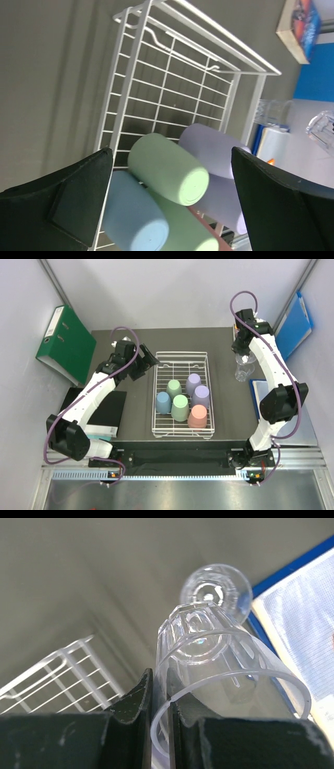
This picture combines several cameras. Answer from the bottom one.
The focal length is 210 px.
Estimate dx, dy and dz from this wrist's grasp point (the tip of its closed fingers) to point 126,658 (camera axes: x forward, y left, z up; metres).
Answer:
(0.214, 0.067, -0.004)

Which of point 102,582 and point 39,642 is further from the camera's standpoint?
point 39,642

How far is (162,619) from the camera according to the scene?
339 mm

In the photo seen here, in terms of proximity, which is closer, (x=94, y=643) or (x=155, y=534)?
(x=155, y=534)

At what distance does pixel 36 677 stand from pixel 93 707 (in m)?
0.12

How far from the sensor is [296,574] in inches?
11.63

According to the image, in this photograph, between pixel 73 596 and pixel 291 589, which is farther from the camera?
pixel 73 596

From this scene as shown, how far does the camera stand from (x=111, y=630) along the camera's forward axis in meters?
0.35

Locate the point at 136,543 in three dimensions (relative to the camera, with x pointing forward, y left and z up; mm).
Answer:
(310, 46, 154)

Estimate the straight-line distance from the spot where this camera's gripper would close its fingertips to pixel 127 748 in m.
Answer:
0.10

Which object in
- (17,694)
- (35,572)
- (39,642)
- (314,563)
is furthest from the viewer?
(17,694)

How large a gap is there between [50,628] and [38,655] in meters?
0.06

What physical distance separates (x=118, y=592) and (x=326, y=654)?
34.9 centimetres

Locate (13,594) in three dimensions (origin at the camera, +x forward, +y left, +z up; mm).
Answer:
(345, 262, 86)

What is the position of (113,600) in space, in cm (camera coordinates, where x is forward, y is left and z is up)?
(33.6, 8.9, 7.3)

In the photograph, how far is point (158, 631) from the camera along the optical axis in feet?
1.13

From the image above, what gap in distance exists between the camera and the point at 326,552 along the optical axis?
0.29 meters

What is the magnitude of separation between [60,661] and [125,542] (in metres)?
0.23

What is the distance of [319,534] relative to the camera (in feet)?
0.95

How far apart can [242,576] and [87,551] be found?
0.800 ft

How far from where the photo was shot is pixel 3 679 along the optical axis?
394mm

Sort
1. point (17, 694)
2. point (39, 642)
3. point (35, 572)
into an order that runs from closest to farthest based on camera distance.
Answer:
point (35, 572) < point (39, 642) < point (17, 694)

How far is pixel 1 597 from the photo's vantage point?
348 mm

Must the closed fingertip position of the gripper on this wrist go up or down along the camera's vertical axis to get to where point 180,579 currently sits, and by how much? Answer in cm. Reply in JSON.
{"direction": "up", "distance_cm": 12.4}

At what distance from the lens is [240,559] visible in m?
0.30

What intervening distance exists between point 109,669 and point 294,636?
0.31m

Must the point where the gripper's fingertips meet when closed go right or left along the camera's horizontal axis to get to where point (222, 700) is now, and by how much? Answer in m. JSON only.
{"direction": "right", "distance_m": 0.040}
